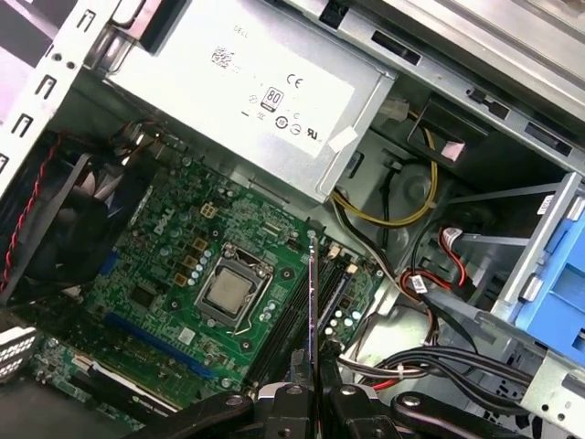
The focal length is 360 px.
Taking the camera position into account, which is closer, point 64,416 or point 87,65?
point 87,65

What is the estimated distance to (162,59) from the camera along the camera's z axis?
0.622 ft

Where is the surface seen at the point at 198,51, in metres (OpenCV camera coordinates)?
(-0.049, -0.091, 0.190)

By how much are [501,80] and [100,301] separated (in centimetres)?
34.7

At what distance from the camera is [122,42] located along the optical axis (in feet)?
0.612

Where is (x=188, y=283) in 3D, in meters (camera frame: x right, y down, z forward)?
(-0.091, 0.053, 0.323)

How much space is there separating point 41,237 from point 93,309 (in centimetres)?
16.4

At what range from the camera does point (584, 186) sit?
19.2 centimetres

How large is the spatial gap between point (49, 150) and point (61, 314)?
16.0cm

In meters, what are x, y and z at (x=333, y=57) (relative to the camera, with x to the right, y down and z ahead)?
(0.022, -0.089, 0.191)

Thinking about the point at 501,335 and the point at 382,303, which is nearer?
the point at 501,335

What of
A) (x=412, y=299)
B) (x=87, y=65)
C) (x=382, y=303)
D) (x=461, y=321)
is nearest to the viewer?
(x=87, y=65)

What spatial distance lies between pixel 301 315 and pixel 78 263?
0.185m

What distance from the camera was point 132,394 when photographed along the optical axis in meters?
0.259

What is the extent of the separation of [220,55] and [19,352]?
0.976 ft

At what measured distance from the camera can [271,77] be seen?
0.191 m

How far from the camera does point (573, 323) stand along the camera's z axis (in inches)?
7.15

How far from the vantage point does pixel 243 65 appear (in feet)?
0.625

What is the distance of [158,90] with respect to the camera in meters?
0.189

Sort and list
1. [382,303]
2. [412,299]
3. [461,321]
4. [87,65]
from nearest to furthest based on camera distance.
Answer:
[87,65] < [461,321] < [412,299] < [382,303]

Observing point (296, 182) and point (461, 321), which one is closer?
point (296, 182)

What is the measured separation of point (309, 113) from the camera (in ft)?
0.627

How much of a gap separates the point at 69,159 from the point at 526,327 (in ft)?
0.828
